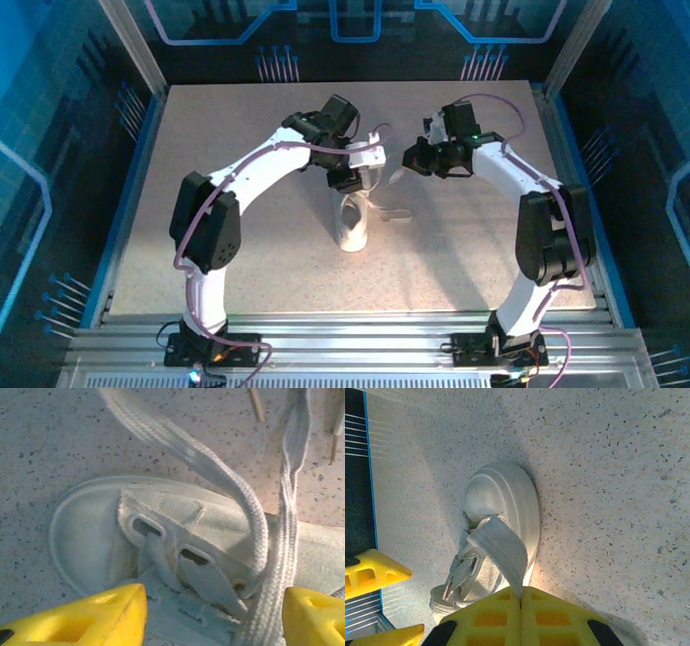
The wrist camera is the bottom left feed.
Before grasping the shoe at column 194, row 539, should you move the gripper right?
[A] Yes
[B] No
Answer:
B
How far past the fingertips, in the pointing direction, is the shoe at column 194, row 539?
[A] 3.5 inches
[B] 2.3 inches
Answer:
B
